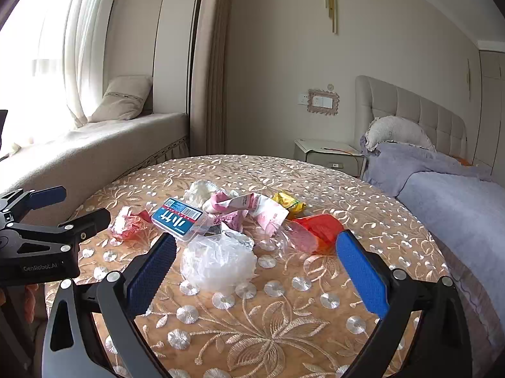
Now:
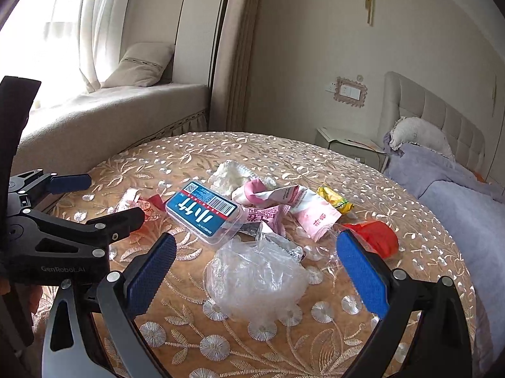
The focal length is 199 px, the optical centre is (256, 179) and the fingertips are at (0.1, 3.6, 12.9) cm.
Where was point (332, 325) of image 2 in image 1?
[282, 299]
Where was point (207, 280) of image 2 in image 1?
[182, 268]
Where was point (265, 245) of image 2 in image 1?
[222, 237]
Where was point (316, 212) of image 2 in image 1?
[270, 213]
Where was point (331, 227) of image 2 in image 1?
[281, 223]
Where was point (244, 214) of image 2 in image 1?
[210, 218]
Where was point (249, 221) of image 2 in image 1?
[215, 224]
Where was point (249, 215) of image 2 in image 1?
[214, 219]
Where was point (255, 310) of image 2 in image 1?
[215, 285]
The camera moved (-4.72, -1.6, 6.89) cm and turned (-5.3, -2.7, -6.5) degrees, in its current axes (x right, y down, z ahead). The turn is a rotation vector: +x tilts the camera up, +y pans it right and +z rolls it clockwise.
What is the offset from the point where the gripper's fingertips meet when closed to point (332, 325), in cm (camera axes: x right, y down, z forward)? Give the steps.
Same point in image 1: (282, 299)
Lens distortion: too large to triangulate
Depth by eye ≈ 13.9 cm
Right of the camera ≈ 7.2 cm
Down from the camera ≈ 13.8 cm
Offset = (right, down, depth) − fingertips = (7.2, 13.8, 13.9) − (0.1, 3.6, 12.9) = (7.1, 10.2, 1.0) cm
Between the fingers? no
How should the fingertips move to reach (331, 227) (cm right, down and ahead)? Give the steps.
Same point in image 1: (281, 223)
Lens distortion: too large to triangulate
Depth by eye ≈ 23.4 cm
Right of the camera ≈ 9.5 cm
Down from the camera ≈ 6.0 cm
Offset = (right, down, depth) − fingertips = (9.5, 6.0, 23.4) − (0.1, 3.6, 12.9) = (9.4, 2.4, 10.5) cm
Between the fingers? no
